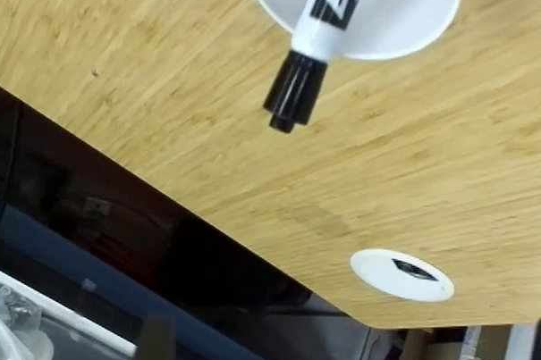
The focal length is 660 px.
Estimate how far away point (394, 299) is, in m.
0.671
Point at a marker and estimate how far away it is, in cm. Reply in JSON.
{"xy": [294, 100], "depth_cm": 23.1}
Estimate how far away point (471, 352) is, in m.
1.050
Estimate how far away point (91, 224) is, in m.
1.262
